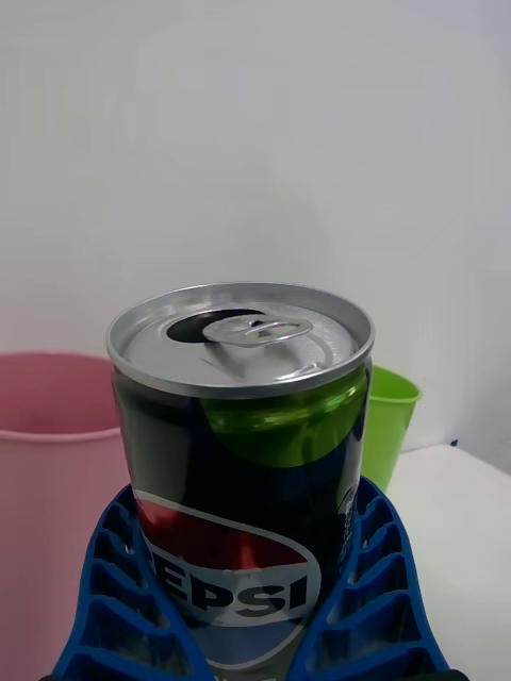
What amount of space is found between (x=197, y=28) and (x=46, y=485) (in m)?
0.41

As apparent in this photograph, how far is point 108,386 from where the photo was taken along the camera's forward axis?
0.39 m

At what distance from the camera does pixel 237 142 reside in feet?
1.43

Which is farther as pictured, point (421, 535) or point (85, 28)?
point (421, 535)

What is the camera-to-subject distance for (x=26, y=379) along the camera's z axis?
0.37m

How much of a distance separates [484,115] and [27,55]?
619mm

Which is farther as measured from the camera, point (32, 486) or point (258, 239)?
point (258, 239)

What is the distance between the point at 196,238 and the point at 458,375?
67.0 cm

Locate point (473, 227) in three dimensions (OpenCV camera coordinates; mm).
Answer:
(372, -196, 706)

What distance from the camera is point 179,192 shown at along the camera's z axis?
0.42 m

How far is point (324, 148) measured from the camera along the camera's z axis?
0.50 m

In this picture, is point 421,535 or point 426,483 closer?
point 421,535

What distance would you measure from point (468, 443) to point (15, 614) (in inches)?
39.38

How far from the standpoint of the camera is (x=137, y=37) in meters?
0.37

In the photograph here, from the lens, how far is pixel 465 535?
2.024 feet

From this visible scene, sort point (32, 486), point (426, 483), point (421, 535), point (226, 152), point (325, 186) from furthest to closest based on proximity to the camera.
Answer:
point (426, 483) → point (421, 535) → point (325, 186) → point (226, 152) → point (32, 486)

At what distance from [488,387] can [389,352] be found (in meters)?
0.42

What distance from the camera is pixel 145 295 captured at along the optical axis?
1.420 feet

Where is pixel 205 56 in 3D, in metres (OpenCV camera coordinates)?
(-0.046, -0.276, 0.400)

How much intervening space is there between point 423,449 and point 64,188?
82.4cm

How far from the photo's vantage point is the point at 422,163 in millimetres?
591

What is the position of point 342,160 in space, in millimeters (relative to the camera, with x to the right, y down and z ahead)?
(109, -226, 515)

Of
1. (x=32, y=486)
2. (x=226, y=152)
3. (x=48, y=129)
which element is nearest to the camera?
(x=32, y=486)
